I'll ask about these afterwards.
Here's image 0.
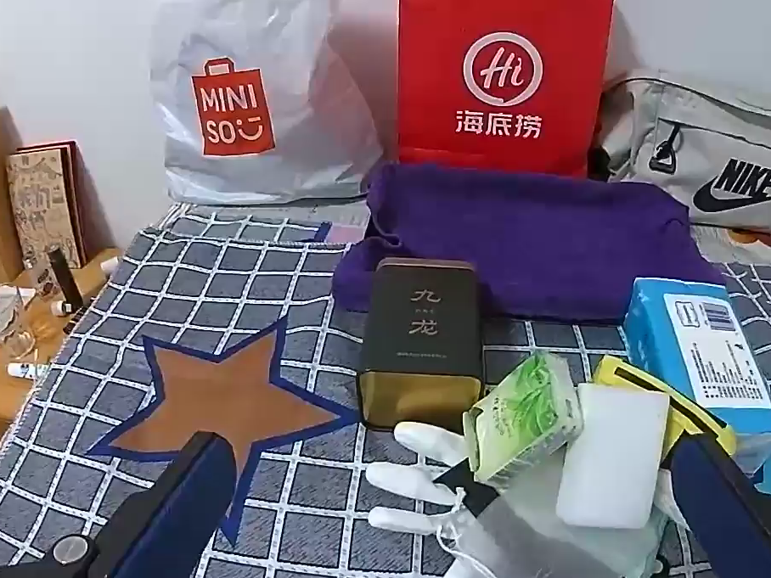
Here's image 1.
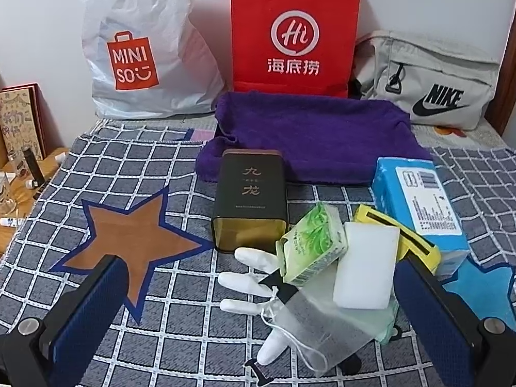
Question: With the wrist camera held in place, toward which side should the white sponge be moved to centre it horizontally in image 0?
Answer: left

